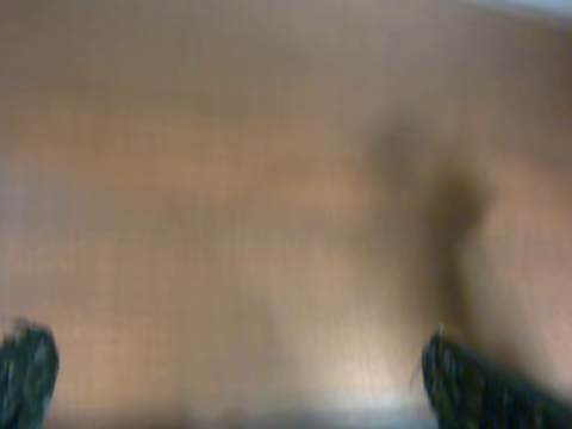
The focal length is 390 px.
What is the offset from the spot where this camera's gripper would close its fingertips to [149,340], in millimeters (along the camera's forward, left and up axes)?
(227, 107, -74)

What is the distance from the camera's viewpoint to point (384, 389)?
1.269ft

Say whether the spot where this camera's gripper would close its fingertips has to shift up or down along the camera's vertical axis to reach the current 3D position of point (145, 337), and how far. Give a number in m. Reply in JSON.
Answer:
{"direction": "down", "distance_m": 0.072}

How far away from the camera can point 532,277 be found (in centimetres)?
52.1

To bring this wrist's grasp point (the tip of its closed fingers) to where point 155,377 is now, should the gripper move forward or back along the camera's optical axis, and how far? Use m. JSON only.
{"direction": "forward", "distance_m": 0.218}

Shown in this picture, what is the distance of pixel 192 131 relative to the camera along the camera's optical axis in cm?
41.5

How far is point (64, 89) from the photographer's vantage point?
1.237ft

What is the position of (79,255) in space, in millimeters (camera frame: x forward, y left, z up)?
(324, 183, -36)

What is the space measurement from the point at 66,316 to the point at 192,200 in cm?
15.5

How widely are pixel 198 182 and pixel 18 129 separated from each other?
7.02 inches

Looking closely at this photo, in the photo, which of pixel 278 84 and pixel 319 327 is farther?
pixel 278 84

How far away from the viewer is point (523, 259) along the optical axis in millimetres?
528

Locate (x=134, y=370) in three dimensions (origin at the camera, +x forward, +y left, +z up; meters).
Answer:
(0.308, 0.126, -0.129)

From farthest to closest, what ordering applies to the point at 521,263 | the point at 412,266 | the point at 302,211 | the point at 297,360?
the point at 521,263 → the point at 412,266 → the point at 302,211 → the point at 297,360

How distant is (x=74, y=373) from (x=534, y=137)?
27.66 inches

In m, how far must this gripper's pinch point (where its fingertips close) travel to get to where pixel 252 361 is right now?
0.273

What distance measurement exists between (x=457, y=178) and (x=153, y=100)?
0.401 metres

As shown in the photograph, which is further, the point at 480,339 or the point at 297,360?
the point at 480,339

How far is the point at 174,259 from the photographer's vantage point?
356 millimetres

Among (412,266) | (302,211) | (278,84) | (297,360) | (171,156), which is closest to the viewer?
(297,360)

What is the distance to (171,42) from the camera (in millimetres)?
450

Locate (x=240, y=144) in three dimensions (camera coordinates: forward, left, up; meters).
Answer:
(0.431, 0.052, 0.078)

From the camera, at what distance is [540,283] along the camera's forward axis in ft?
1.715

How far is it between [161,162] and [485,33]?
0.637 metres

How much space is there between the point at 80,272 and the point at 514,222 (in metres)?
0.536

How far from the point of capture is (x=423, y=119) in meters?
0.563

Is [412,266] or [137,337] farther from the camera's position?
[412,266]
